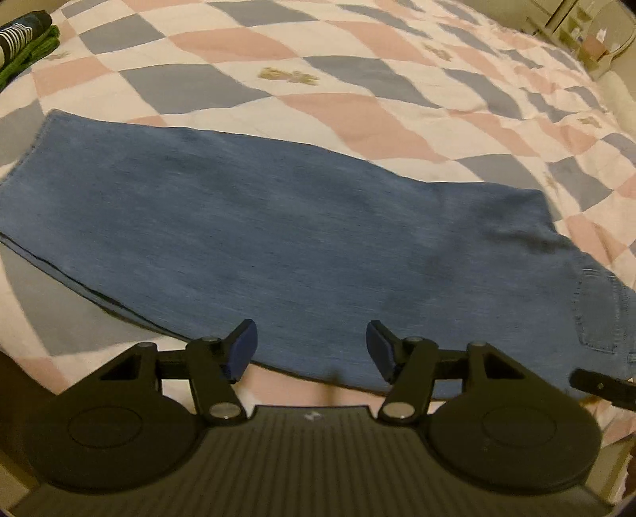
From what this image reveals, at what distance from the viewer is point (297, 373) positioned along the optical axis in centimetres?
20.5

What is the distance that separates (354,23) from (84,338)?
62.3 cm

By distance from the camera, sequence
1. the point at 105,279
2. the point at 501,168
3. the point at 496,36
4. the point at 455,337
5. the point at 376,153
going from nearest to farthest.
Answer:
the point at 105,279, the point at 455,337, the point at 376,153, the point at 501,168, the point at 496,36

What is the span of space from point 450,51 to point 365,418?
70.3cm

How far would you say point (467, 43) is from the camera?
0.531 meters

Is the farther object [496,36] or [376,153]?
[496,36]

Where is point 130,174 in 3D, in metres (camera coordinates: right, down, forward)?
(-0.169, -0.074, 0.227)

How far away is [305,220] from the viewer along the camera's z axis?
0.802ft

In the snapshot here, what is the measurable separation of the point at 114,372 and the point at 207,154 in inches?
8.55

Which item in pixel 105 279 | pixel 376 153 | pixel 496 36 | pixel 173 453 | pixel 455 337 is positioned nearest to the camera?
pixel 173 453

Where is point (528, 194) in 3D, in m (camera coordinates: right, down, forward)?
(0.272, -0.078, 0.304)

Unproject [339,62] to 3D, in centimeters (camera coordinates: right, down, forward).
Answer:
(3.6, -28.9, 37.7)

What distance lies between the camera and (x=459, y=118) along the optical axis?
39.2cm

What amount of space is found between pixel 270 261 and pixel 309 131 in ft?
0.501

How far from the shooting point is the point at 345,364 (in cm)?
21.4

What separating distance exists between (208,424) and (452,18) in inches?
39.92

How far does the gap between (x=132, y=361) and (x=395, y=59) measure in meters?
0.536

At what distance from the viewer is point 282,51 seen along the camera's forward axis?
14.29 inches

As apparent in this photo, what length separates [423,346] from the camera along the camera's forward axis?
0.095 m

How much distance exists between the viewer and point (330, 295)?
0.229 metres

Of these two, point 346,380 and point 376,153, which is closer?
point 346,380

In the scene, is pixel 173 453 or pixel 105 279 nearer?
pixel 173 453

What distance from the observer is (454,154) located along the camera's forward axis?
34.7 centimetres
